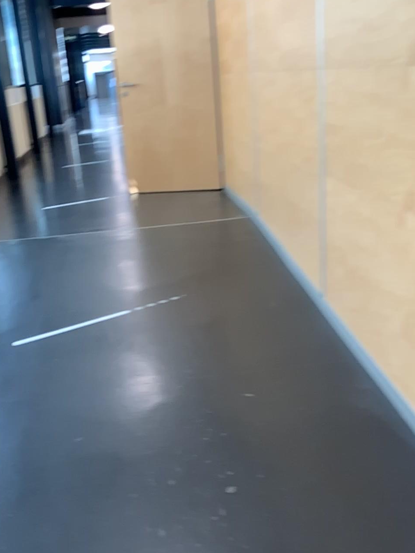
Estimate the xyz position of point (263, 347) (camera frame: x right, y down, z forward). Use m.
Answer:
(0.27, 0.34, 3.34)

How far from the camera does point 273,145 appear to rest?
4406mm

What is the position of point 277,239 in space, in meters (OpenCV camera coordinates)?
(0.45, -0.24, 4.57)

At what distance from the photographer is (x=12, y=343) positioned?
3495 mm

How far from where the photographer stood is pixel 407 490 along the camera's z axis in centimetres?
230

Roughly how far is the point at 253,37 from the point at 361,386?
279 cm

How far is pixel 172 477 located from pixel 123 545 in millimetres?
365

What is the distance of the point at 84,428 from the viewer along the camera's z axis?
2743mm

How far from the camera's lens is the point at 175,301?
393cm

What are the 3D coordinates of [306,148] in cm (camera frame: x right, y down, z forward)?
(52, -67, 367)

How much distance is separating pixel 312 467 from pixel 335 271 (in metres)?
1.22

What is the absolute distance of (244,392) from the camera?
2943 millimetres

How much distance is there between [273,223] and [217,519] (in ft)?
8.76

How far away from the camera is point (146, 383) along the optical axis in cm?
306

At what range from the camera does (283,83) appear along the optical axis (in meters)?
4.06

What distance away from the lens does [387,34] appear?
2545 mm
